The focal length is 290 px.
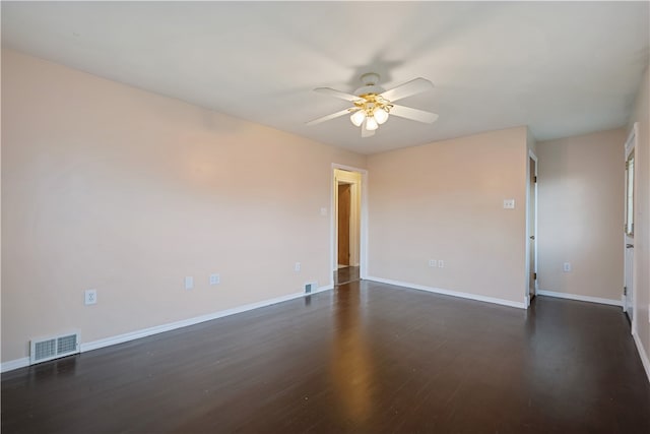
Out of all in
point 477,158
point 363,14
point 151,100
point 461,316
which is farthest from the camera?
point 477,158

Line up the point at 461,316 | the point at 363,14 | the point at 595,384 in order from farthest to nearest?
the point at 461,316 > the point at 595,384 > the point at 363,14

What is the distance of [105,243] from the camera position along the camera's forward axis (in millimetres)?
2674

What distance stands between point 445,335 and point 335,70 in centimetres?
278

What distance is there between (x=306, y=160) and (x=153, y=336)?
10.1 feet

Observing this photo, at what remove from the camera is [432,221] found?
4840mm

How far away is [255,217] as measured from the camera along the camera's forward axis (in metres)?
3.92

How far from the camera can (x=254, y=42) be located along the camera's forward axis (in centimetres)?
207

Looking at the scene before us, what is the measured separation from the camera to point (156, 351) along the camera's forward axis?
260cm

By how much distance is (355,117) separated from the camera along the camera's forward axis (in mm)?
2529

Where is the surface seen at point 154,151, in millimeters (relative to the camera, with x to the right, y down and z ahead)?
(-1764, -674, 2979)

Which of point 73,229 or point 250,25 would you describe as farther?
point 73,229

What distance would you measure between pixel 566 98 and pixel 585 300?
10.1 ft

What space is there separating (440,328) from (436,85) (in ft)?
8.27

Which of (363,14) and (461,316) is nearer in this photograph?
(363,14)

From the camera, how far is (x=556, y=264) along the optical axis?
448cm

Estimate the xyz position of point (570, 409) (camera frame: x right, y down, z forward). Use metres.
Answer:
(1.57, 1.23, 1.83)

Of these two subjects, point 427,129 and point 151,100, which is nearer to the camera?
point 151,100

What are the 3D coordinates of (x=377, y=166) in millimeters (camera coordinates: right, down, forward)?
(1017, -987, 5582)

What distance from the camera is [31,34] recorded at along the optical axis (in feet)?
6.64

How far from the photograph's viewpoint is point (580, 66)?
2.35 metres

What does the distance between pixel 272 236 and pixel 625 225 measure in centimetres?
473

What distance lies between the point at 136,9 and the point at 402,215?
449cm
